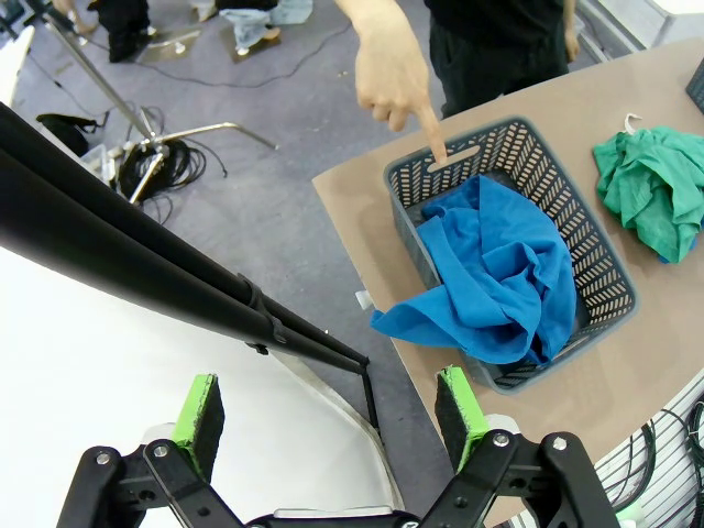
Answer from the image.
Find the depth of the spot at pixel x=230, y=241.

I'd estimate 62.9 inches.

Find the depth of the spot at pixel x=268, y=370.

I'd estimate 45.8 inches.

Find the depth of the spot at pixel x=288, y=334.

I'd estimate 14.9 inches.

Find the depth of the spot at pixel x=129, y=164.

I'd estimate 69.2 inches.

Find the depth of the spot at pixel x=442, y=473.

I'd estimate 48.8 inches.

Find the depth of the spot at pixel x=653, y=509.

I'd estimate 19.9 inches.

